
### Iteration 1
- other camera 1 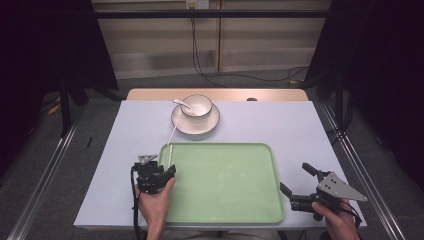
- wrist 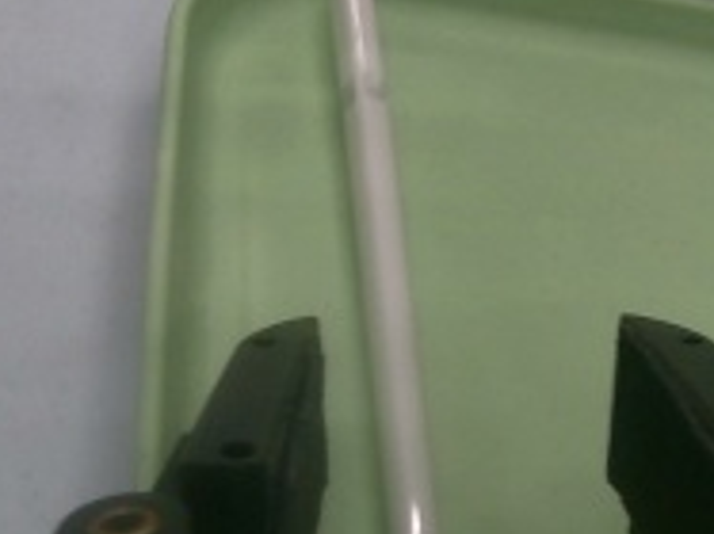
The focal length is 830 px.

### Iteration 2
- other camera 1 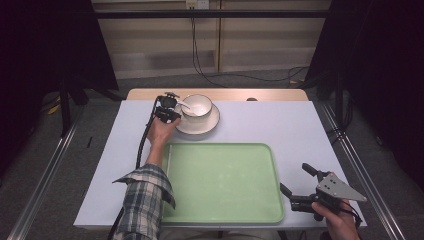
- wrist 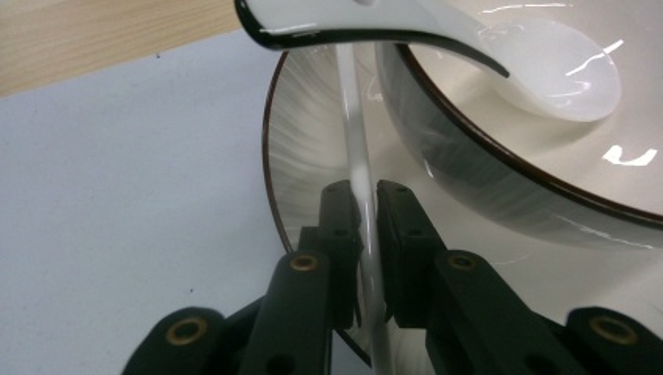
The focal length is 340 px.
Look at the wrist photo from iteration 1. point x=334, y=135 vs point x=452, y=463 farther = point x=334, y=135
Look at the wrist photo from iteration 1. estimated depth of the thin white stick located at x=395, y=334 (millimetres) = 131
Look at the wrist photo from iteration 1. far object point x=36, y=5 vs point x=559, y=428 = point x=36, y=5
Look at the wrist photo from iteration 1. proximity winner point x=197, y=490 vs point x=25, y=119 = point x=197, y=490
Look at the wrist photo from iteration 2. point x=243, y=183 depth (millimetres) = 136
